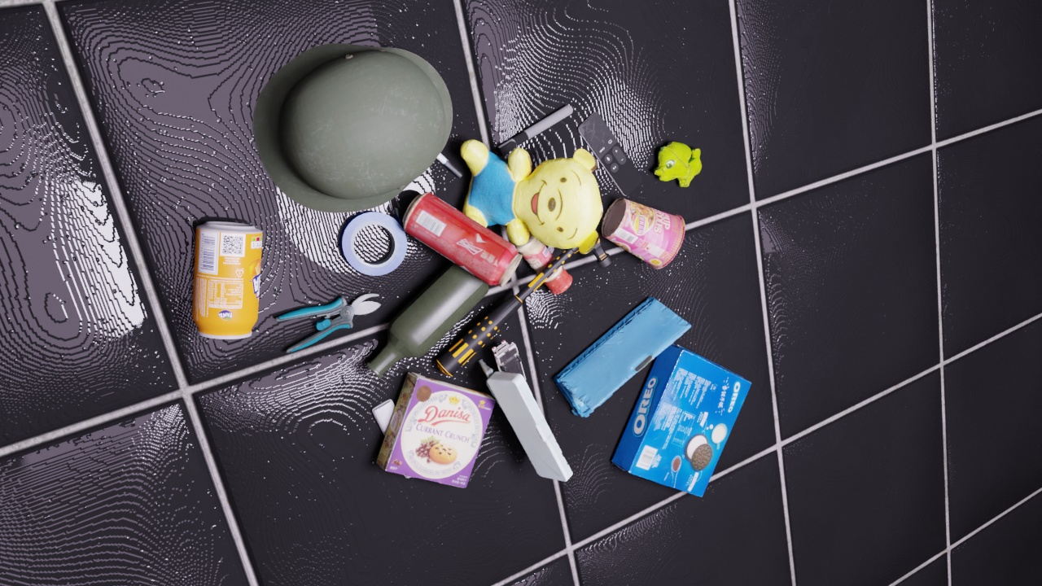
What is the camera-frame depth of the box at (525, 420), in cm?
115.4
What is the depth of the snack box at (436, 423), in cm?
113.7
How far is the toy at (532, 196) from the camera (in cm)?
108.2
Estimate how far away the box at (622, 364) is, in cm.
124.7
